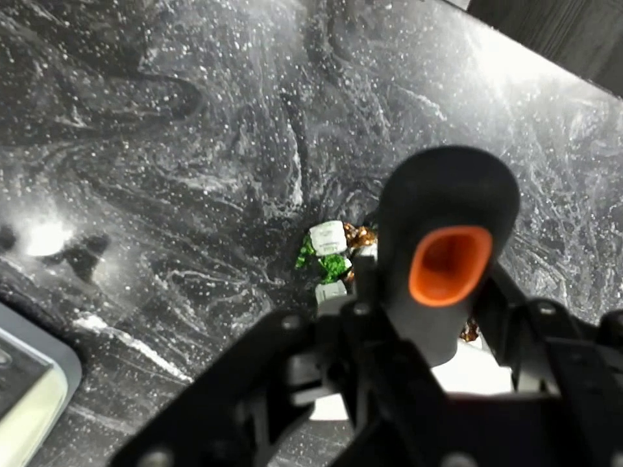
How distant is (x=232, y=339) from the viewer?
0.337 m

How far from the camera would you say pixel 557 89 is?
285mm

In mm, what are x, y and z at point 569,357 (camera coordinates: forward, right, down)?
(95, 53, 26)

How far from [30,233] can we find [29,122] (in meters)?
0.071

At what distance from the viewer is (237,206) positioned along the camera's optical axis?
30.9 centimetres

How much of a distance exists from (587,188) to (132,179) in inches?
11.54

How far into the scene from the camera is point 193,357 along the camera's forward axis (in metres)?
0.342

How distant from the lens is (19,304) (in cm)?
33.2

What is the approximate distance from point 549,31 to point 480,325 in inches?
49.69

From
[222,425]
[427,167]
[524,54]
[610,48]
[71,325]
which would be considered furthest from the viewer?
[610,48]

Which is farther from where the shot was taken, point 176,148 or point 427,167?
point 176,148

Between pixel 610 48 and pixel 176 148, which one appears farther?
pixel 610 48

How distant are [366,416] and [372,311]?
28mm

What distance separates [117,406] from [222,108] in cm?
22.9

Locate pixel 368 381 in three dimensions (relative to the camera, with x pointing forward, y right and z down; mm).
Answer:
(96, 12, 30)

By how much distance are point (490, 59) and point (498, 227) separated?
0.193m

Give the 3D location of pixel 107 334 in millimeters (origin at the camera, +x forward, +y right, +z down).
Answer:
(337, -141, 70)

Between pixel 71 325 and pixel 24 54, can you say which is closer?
pixel 24 54

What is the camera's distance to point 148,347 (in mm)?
340

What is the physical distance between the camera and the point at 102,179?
30.5 cm

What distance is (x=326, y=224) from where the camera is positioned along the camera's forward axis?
0.993ft

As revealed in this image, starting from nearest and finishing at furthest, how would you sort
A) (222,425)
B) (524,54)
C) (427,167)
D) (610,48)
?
(222,425)
(427,167)
(524,54)
(610,48)

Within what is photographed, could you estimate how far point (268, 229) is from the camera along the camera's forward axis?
12.34 inches
